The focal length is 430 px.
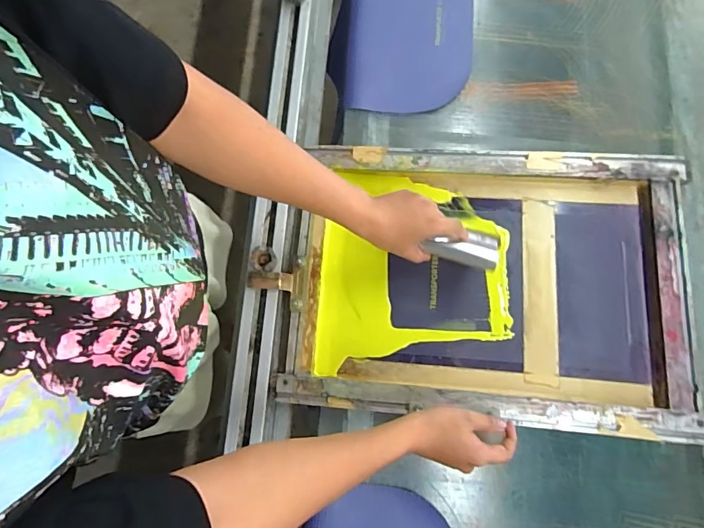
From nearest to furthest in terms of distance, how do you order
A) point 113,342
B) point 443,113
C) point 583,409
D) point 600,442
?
point 113,342
point 583,409
point 600,442
point 443,113

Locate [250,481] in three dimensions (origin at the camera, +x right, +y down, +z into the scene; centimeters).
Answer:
(-9.0, 19.1, 37.5)

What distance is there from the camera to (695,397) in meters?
0.575

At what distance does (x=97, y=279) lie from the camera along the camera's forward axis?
26.1 centimetres

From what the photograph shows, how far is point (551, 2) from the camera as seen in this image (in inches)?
32.70

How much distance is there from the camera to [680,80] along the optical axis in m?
0.816

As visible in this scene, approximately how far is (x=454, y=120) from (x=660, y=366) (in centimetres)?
48.7

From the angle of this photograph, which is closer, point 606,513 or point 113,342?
point 113,342

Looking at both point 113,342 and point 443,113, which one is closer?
point 113,342

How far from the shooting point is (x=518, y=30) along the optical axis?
81.0cm

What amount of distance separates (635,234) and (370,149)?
1.391 feet

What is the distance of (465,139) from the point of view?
0.755 meters

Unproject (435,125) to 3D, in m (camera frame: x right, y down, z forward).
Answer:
(0.145, -0.242, 0.755)

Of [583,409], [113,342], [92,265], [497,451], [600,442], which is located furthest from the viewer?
[600,442]

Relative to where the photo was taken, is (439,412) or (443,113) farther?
(443,113)

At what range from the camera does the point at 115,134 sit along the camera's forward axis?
307 millimetres

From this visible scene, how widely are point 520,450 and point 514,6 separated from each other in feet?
2.587

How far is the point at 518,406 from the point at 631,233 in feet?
1.047

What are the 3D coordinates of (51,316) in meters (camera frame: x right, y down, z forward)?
(-0.182, 0.032, 0.253)

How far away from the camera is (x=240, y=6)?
1.708m

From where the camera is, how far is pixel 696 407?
571mm

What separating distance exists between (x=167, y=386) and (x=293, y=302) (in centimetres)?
23.8

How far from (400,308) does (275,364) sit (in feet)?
0.690
